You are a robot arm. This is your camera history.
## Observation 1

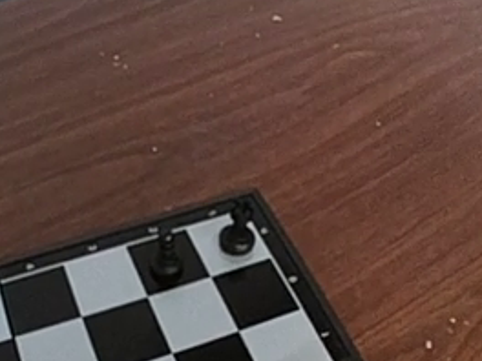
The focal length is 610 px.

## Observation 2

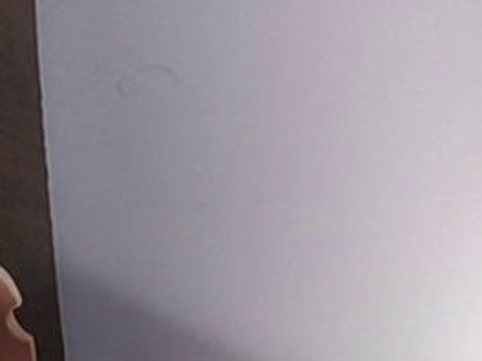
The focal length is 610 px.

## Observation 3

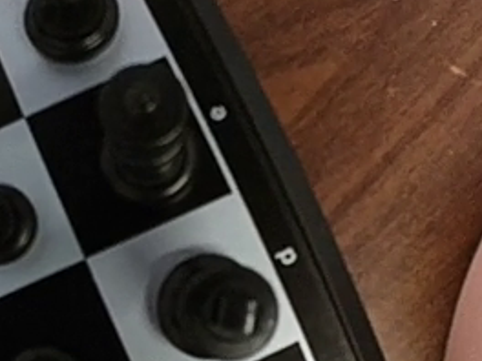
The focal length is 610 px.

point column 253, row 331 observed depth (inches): 4
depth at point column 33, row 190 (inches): 5
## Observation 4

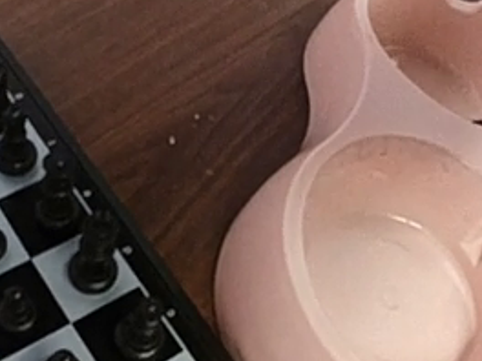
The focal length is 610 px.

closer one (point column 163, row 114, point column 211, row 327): point column 211, row 327
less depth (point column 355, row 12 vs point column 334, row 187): point column 334, row 187
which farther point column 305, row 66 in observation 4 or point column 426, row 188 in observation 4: point column 305, row 66 in observation 4
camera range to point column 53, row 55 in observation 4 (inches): 12
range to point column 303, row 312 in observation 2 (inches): 27
